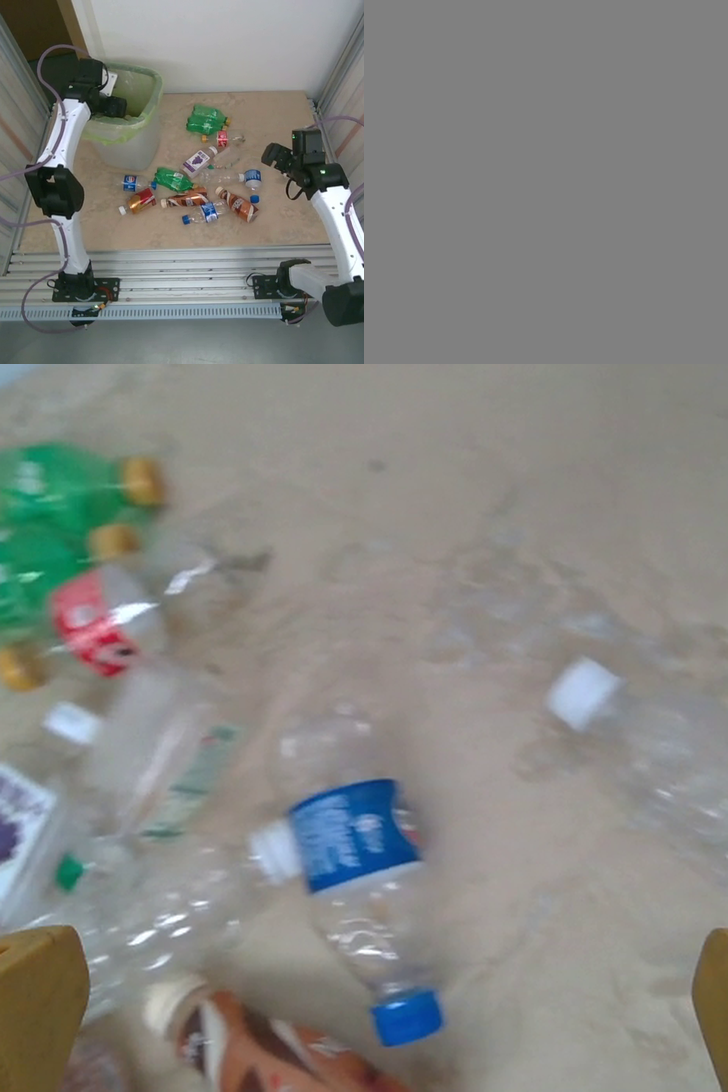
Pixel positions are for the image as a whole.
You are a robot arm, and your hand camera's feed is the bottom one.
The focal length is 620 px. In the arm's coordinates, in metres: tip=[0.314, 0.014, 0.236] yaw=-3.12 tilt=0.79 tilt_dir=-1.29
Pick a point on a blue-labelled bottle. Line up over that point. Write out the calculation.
Blue-labelled bottle: at (355, 870)
Where the gripper would land: (508, 930)
Gap right in the image ≈ -0.059 m
Gap up in the image ≈ 0.026 m
Image right, in the arm's axes = (cos(yaw), sin(yaw)) = (cos(-3.12), sin(-3.12)) = (-1.000, -0.022)
Image up, in the arm's axes = (-sin(yaw), cos(yaw)) = (0.022, -1.000)
Move = gap right · image right + gap up · image up = -0.059 · (-1.000, -0.022) + 0.026 · (0.022, -1.000) = (0.060, -0.025) m
Goal = tip + move = (0.314, 0.014) + (0.060, -0.025) = (0.374, -0.011) m
Distance to move = √(0.060² + (-0.025)²) = 0.065 m
Lined up to begin with (within 0.02 m)? 0.065 ≥ 0.02, so no
